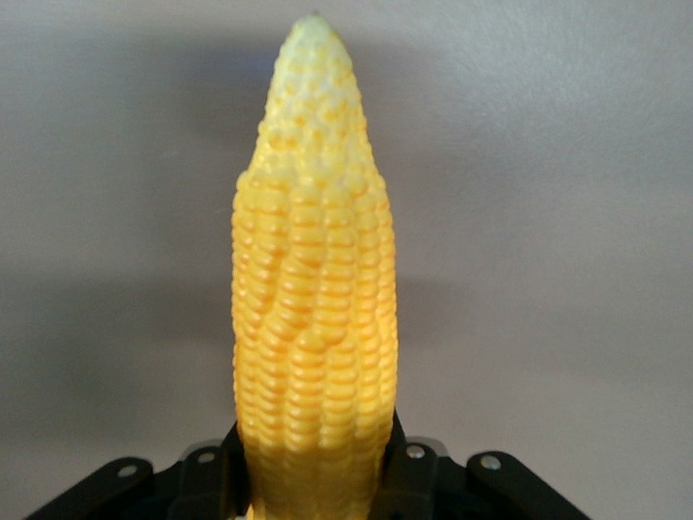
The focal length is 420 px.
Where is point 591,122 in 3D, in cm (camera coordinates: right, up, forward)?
(9.0, 5.1, 15.4)

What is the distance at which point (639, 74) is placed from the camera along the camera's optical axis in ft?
0.480

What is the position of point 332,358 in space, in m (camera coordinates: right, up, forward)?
(-0.004, -0.024, 0.104)

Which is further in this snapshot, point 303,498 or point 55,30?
point 55,30

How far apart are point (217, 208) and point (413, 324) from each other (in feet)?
0.334

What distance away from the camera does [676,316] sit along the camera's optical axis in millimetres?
185

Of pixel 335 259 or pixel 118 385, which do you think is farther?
pixel 118 385

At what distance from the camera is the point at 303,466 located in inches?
4.38

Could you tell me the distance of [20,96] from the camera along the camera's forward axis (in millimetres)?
163

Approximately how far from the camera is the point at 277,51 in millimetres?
151

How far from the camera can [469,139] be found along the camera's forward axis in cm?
15.9

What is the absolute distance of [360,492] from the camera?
117mm

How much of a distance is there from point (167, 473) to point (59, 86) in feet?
0.486

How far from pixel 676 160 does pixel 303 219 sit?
15.1cm

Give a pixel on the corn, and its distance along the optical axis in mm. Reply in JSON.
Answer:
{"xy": [315, 282], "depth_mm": 99}

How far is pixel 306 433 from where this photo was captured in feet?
0.356

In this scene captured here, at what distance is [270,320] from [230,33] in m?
0.109

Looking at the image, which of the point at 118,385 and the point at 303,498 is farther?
the point at 118,385
